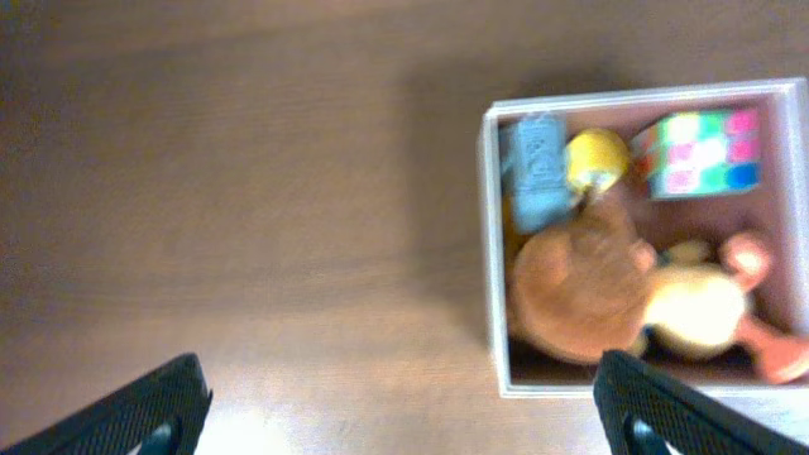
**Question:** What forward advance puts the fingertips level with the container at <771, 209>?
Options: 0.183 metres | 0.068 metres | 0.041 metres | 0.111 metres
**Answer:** 0.183 metres

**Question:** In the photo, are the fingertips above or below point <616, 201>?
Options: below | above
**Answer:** below

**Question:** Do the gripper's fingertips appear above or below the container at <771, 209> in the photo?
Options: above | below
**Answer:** below

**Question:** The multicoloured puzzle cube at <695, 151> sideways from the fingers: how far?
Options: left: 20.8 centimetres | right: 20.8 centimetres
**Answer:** right: 20.8 centimetres

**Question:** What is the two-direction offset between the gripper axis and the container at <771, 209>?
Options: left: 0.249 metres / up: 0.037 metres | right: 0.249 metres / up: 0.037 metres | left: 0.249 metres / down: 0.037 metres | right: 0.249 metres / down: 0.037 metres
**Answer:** right: 0.249 metres / down: 0.037 metres

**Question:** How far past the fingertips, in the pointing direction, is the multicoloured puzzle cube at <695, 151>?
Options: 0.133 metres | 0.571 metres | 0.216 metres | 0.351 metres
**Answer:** 0.216 metres

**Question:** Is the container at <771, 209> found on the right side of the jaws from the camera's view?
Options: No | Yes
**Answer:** Yes

